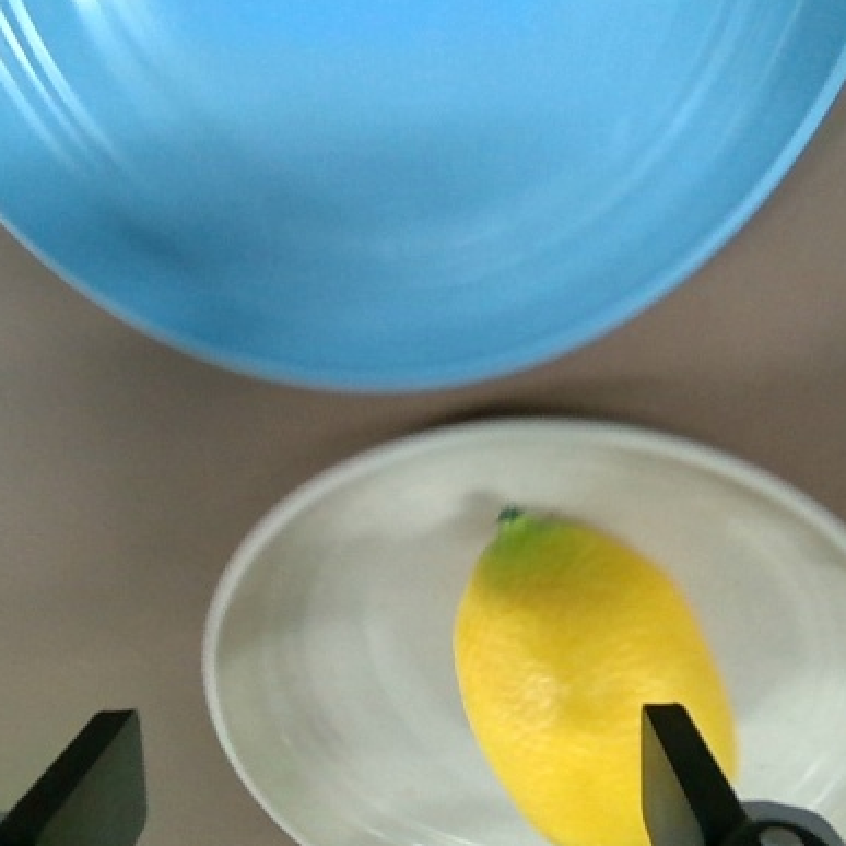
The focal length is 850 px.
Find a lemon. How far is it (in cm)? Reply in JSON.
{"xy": [573, 630], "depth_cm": 20.6}
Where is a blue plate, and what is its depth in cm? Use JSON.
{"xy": [370, 134], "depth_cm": 18.5}
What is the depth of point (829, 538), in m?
0.208
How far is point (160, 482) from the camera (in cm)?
25.1
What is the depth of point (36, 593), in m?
0.281
